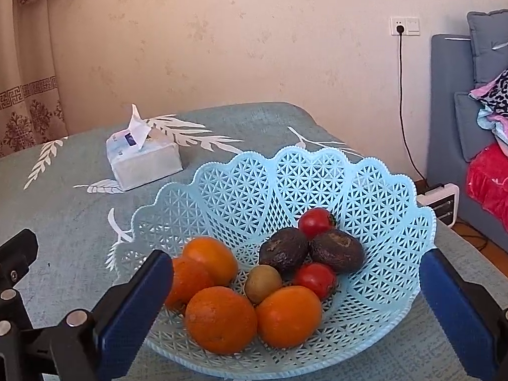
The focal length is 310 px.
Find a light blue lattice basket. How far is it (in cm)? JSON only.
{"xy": [239, 201], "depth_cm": 27.9}
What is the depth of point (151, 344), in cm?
11.7
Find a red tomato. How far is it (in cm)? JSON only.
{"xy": [317, 278], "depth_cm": 18.6}
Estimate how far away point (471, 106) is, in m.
1.22
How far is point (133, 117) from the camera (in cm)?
42.8
